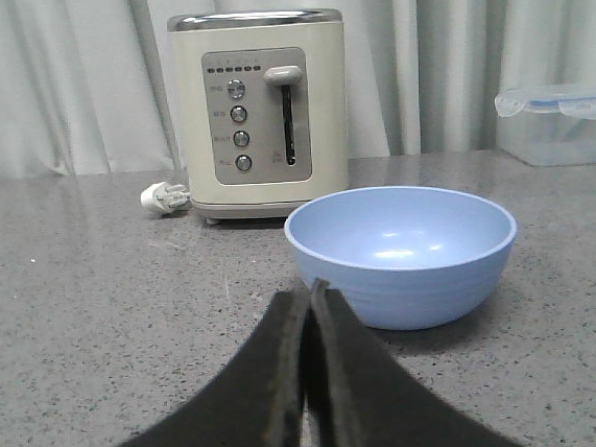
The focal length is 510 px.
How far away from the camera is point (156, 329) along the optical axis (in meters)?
0.314

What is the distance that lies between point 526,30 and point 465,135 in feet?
0.487

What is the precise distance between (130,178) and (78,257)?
0.260m

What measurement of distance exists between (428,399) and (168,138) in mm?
660

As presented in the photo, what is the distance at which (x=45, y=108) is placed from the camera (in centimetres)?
68.4

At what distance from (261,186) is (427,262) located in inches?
6.36

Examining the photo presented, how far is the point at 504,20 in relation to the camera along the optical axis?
650 millimetres

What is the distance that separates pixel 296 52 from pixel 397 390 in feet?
1.185

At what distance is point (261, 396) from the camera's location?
2.93 inches

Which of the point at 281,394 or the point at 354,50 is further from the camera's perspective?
the point at 354,50

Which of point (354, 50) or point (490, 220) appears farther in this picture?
point (354, 50)

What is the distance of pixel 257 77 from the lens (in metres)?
0.406

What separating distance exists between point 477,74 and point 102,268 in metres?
0.531

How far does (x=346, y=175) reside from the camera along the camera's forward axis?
0.464 m

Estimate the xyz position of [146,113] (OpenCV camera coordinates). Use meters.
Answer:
(-0.199, -0.145, 0.674)

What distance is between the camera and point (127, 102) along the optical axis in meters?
0.670

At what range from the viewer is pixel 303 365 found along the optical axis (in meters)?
0.105

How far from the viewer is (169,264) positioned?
403 mm

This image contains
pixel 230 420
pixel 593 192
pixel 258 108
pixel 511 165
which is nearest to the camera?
pixel 230 420

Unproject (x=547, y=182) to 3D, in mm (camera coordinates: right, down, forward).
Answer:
(260, -43, 531)

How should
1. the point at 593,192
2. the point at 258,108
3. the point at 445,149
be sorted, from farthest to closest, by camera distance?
the point at 445,149 → the point at 593,192 → the point at 258,108

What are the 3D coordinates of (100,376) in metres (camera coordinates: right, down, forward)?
(-0.103, 0.080, 0.275)

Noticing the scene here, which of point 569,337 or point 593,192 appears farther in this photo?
point 593,192
